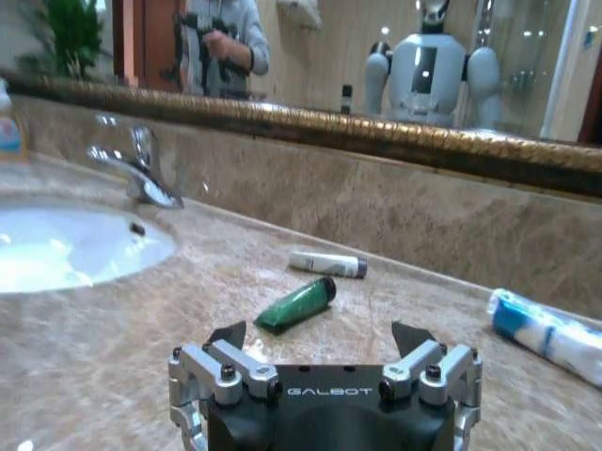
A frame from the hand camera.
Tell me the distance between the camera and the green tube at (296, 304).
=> 12.7 inches
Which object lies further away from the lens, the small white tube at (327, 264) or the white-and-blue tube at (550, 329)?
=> the small white tube
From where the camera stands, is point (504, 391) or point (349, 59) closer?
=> point (504, 391)
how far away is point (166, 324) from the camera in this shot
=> 11.4 inches
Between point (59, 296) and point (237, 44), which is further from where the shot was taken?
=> point (237, 44)
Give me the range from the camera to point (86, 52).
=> 42.6 inches
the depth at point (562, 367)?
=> 12.8 inches
